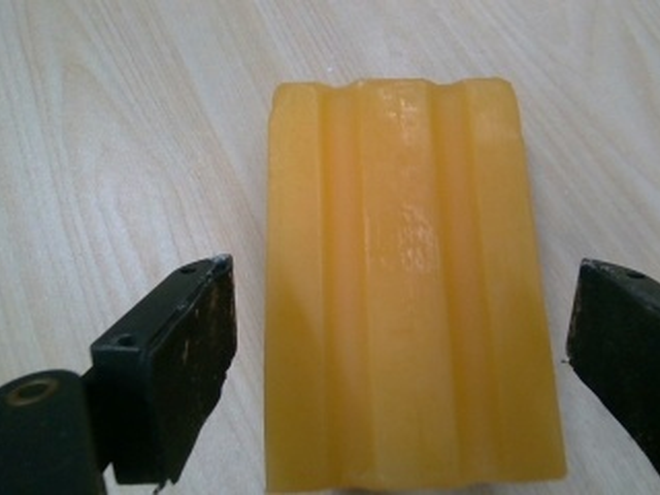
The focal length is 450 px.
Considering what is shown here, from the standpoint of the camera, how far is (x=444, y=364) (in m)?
0.109

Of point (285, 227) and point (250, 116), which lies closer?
point (285, 227)

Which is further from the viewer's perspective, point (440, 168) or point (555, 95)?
point (555, 95)

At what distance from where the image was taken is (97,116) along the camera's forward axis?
0.162 m

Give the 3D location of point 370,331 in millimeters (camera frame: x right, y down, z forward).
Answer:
(10, 21, 111)

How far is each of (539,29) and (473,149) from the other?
0.251 feet

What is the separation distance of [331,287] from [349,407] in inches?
1.15

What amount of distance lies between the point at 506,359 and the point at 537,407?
13 mm

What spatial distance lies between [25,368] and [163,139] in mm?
85

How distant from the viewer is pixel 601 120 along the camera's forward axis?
15.1 cm

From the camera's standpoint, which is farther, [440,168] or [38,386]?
[440,168]

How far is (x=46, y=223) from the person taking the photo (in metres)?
0.154

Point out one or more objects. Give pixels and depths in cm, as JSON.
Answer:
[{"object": "yellow ridged block", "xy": [407, 289], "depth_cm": 11.3}]

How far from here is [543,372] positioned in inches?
4.22

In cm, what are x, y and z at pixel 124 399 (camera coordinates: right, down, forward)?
(-2.9, 2.1, 6.5)

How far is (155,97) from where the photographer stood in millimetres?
163

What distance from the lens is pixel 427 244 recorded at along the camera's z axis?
0.116m

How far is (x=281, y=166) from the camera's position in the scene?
12.1 cm
